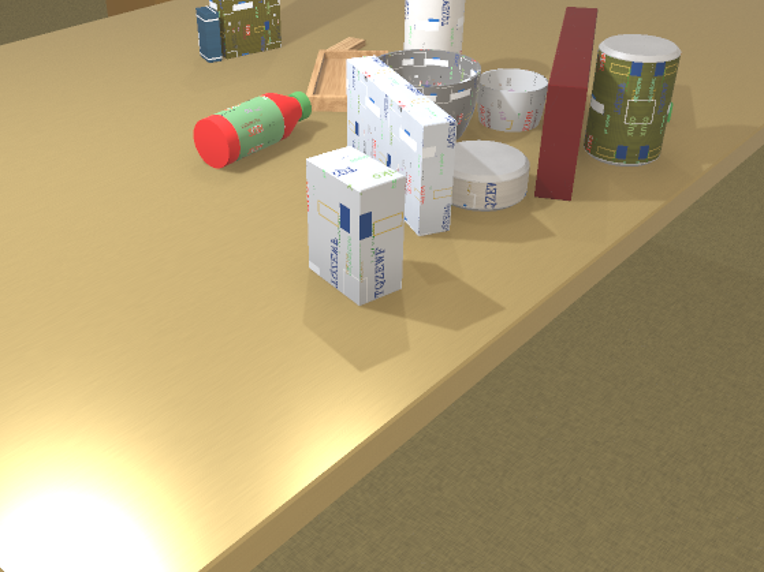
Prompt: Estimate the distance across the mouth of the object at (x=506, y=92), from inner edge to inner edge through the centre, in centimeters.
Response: 7 centimeters

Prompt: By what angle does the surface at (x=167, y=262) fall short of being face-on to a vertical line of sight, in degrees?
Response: 0°

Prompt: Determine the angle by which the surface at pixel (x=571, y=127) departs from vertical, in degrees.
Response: 0°

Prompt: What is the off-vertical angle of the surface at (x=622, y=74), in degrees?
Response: 0°

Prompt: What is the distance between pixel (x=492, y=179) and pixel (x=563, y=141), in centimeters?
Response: 7 centimeters

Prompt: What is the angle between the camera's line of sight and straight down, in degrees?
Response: 57°

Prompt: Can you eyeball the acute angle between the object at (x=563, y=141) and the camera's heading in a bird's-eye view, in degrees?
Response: 13°

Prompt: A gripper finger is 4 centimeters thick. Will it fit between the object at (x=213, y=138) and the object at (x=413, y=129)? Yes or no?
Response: Yes

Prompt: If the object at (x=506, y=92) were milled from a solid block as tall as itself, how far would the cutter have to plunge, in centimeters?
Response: 4 centimeters

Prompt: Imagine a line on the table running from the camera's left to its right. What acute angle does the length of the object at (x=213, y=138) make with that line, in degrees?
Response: 53°

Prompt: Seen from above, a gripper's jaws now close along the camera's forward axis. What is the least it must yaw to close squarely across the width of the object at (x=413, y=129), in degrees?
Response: 68°

